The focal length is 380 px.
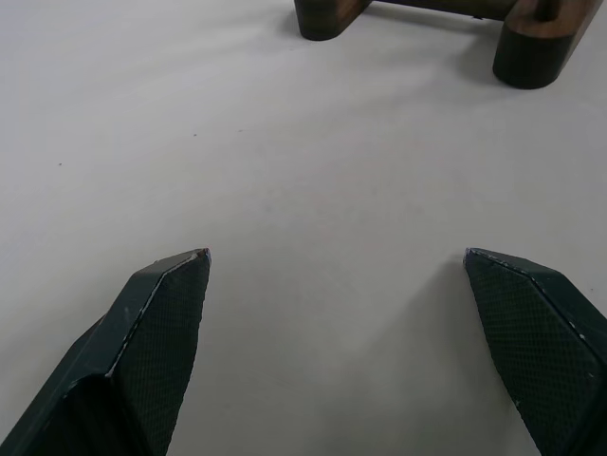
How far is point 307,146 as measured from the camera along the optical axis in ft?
0.459

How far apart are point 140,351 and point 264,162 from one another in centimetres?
8.9

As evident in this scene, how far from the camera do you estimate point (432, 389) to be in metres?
0.089

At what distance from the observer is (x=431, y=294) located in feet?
0.336

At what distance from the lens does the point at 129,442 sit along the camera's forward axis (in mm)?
61

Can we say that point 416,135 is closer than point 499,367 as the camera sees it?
No

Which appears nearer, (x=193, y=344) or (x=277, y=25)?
(x=193, y=344)

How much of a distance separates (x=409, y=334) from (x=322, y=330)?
22 millimetres

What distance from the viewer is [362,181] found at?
12.7 cm

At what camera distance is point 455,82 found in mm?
151

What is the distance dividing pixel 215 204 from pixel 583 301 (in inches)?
4.14

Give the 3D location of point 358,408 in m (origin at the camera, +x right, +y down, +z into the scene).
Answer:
(0.013, 0.042, 0.088)

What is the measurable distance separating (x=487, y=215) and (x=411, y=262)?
29 millimetres

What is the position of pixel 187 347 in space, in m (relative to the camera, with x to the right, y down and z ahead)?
(-0.026, 0.026, 0.082)

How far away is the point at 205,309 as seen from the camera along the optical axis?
0.105 meters

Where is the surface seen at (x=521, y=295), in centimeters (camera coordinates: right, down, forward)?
(4.4, 1.3, 7.5)

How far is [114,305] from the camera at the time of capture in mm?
67

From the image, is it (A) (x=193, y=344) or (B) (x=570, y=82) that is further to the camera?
(B) (x=570, y=82)

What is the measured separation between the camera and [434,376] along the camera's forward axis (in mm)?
90

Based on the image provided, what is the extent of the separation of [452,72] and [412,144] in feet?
0.155

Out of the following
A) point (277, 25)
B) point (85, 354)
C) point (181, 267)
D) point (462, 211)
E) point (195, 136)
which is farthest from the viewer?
point (277, 25)

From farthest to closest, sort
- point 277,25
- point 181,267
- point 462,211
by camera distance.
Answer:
point 277,25 > point 462,211 > point 181,267

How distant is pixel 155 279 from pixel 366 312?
5.6cm
